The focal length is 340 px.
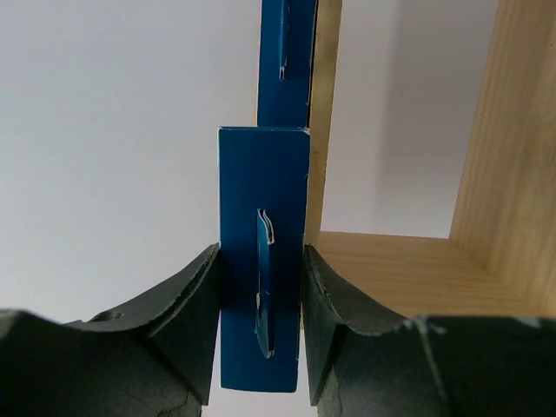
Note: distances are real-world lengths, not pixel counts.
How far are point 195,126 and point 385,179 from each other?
1.016ft

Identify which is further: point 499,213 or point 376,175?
point 376,175

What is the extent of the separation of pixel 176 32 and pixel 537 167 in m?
0.463

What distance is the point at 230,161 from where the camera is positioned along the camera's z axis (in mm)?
125

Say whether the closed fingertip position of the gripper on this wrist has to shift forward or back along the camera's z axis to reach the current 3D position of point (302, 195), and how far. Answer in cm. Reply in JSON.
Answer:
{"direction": "back", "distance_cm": 2.1}

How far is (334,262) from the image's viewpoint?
1.217 ft

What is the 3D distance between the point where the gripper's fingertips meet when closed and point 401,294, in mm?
206

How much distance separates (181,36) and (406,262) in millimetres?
423

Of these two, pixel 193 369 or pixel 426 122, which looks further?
pixel 426 122

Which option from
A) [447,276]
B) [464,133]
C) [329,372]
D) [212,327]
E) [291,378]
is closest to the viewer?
[329,372]

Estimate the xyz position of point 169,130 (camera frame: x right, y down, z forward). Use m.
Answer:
(-0.161, -0.124, 0.517)

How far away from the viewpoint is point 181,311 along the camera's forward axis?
8.1cm

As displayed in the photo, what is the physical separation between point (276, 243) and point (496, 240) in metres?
0.319

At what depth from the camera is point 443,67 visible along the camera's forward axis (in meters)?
0.500

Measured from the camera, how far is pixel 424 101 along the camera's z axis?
0.516 meters

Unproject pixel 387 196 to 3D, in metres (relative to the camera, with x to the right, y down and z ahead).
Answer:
(0.182, -0.026, 0.560)

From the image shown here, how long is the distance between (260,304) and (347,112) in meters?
0.450

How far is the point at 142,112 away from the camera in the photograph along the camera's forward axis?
1.670 ft

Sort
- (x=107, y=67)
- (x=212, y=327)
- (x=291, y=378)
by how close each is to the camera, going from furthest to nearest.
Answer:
1. (x=107, y=67)
2. (x=291, y=378)
3. (x=212, y=327)

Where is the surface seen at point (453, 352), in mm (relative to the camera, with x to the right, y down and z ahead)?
(16, 13, 31)

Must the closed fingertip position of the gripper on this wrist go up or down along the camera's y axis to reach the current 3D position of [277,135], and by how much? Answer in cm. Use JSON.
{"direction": "up", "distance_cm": 4.5}

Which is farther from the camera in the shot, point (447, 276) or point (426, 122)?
point (426, 122)

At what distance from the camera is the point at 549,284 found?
28.1 centimetres

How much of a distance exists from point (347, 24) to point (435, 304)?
399mm

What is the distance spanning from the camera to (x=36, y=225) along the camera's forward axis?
0.563m

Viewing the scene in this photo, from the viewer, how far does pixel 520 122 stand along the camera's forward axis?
0.326 meters

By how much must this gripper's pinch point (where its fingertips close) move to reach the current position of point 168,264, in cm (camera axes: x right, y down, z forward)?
(-17.8, 7.2, 43.4)
